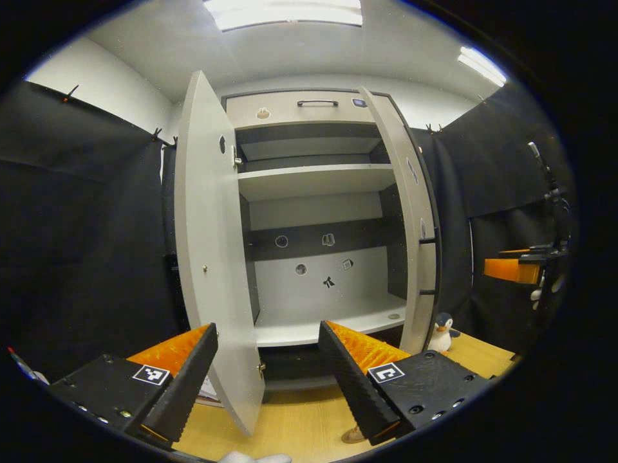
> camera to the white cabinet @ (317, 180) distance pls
21 inches, roughly.
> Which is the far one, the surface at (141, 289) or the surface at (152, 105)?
The surface at (152, 105) is further.
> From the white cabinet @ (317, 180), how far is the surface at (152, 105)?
Best guess: 67 inches.
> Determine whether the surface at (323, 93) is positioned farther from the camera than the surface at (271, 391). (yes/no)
yes
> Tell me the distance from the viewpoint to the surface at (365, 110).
I'd estimate 19 inches.
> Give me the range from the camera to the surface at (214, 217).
Roughly 10 inches.
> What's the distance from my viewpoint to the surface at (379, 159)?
It's 26 inches away.
